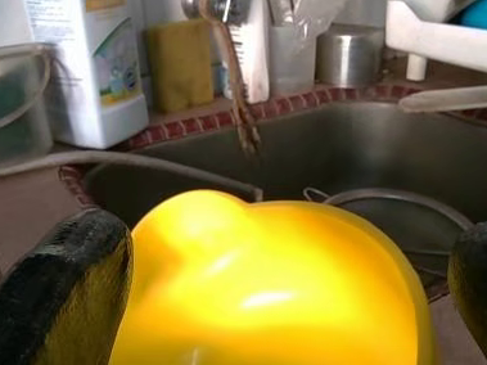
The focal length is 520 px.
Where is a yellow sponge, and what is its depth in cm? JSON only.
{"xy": [177, 46], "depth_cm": 54.6}
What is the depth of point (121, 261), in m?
0.093
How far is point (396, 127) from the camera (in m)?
0.613
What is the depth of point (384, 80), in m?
0.654
